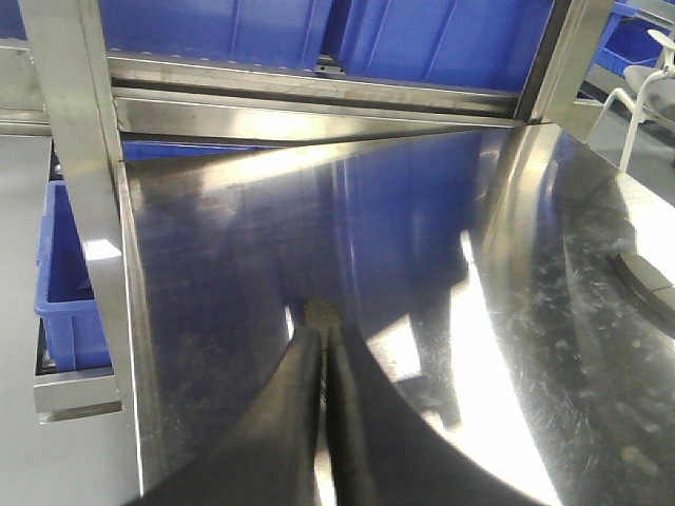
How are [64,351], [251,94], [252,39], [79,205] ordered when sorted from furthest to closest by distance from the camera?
[64,351], [252,39], [251,94], [79,205]

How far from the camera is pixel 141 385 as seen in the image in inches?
14.23

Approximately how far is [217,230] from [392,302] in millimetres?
183

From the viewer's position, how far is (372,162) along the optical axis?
2.100 feet

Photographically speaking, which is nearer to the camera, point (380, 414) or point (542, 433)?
point (380, 414)

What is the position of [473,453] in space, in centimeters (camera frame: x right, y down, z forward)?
(9.7, 14.8, 34.5)

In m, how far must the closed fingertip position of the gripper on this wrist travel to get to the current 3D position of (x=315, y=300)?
0.31

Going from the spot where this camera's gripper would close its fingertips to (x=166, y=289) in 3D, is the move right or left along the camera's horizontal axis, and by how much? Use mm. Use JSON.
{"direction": "left", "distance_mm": 133}

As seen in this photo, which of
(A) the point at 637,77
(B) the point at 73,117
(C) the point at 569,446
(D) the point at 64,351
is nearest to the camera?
(C) the point at 569,446

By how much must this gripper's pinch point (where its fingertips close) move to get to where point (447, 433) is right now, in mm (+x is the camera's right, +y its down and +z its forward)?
(82, 108, 234)

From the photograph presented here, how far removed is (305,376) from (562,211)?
22.46 inches

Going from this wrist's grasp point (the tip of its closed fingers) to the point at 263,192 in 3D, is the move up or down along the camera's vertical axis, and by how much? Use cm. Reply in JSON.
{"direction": "up", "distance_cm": 7.1}

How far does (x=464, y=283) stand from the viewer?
0.48m

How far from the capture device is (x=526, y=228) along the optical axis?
559mm

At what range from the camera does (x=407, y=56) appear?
741 millimetres

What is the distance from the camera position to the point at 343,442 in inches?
3.20

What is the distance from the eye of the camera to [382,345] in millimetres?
409

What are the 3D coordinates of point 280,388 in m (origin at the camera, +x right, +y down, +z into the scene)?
(-0.008, 0.027, 0.088)

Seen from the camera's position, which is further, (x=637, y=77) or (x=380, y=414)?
(x=637, y=77)

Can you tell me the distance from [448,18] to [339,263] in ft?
1.42

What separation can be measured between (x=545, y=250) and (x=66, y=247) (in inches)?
31.31

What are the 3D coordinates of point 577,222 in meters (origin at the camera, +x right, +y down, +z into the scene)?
(0.276, -0.007, 0.576)

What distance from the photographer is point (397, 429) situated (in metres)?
0.07

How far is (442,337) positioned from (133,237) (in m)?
0.29

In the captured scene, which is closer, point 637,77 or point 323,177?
point 323,177

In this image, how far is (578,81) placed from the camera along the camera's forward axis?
0.74m

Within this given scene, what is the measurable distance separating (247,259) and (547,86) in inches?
20.51
